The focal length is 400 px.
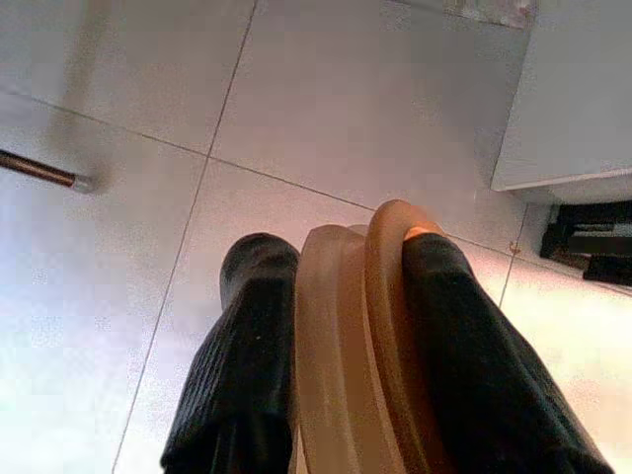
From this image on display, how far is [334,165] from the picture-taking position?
71.2cm

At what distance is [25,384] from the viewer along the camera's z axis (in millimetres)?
645

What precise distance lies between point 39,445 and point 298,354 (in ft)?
2.642

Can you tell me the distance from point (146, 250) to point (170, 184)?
11.7cm

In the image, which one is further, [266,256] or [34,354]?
[34,354]

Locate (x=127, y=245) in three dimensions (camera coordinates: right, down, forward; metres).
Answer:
(-0.321, 0.010, 0.659)

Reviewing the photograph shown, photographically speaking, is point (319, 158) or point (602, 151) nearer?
point (602, 151)

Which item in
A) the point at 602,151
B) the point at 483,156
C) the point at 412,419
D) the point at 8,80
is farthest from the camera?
the point at 483,156

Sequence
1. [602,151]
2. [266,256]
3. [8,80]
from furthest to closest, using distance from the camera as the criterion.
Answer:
[8,80] > [602,151] > [266,256]

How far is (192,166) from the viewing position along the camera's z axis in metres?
0.672

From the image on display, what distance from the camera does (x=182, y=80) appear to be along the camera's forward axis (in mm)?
669

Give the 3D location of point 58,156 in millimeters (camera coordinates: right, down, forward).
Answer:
(-421, -133, 635)

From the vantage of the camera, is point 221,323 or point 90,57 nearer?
point 221,323

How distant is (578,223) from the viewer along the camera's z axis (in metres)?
0.708

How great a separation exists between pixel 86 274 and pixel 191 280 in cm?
16.6

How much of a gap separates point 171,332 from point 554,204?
2.420 ft

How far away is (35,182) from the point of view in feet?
2.074

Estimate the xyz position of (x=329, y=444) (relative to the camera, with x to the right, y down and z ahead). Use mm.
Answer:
(1, 32, 62)

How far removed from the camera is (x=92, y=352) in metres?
0.657

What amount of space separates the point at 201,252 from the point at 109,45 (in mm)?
369

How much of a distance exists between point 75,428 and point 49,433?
40mm

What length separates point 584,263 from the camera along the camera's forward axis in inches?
29.68

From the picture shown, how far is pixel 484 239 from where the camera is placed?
0.769m
